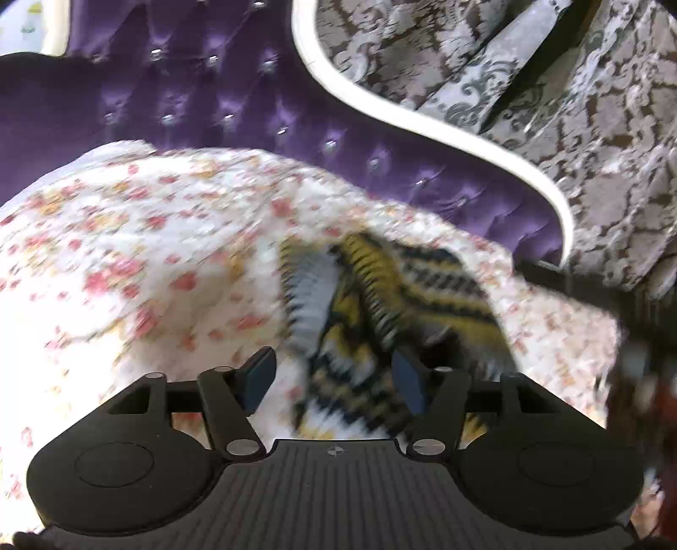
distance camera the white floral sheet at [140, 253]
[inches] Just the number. 9
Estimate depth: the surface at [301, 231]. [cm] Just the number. 36
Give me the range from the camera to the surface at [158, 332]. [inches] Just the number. 7
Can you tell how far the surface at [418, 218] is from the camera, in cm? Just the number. 50
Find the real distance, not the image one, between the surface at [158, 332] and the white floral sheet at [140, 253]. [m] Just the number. 0.10
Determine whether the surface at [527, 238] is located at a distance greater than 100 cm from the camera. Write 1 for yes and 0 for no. 0
